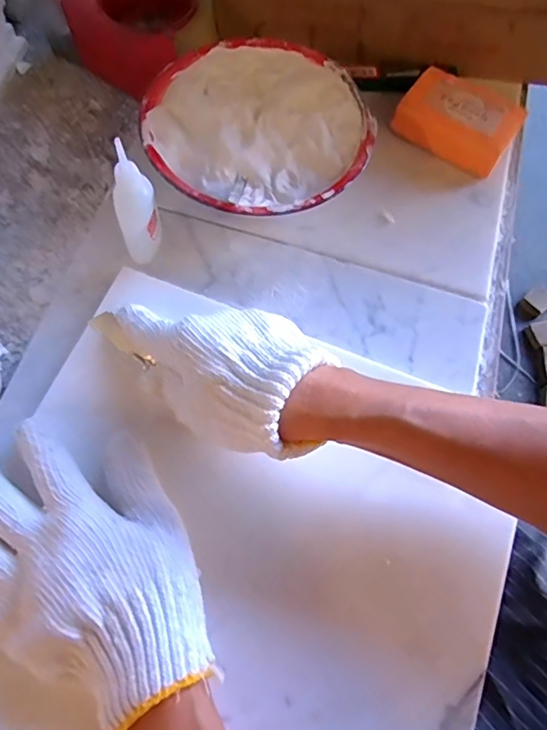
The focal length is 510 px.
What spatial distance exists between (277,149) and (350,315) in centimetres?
13.3

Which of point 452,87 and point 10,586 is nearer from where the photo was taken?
point 10,586

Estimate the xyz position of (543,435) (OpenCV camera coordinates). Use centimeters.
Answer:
(12.8, 3.3, 24.4)

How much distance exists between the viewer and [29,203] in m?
0.413

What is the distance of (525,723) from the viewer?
0.382 m

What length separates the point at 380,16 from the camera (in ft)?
1.425

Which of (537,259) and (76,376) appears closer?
(76,376)

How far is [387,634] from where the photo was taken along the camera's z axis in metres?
0.291

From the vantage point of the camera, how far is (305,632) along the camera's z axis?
0.289 metres

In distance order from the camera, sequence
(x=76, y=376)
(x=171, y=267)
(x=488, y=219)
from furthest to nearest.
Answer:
(x=488, y=219) → (x=171, y=267) → (x=76, y=376)

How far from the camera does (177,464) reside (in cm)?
31.3

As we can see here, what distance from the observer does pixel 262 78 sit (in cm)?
39.9

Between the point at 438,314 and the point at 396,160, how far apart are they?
5.92 inches

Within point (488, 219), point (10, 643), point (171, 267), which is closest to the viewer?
point (10, 643)

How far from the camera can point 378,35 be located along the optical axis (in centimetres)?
45.3

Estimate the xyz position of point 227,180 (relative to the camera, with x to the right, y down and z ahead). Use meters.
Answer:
(-0.033, -0.130, 0.363)

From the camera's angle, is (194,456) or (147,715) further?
(194,456)

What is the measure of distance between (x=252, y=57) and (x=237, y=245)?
0.504 ft

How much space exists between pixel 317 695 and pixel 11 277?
34.6cm

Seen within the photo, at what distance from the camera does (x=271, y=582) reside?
11.73 inches

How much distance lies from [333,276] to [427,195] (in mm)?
118

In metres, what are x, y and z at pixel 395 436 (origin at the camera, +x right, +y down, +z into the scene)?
(0.060, 0.035, 0.253)

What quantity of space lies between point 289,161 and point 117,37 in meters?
0.184
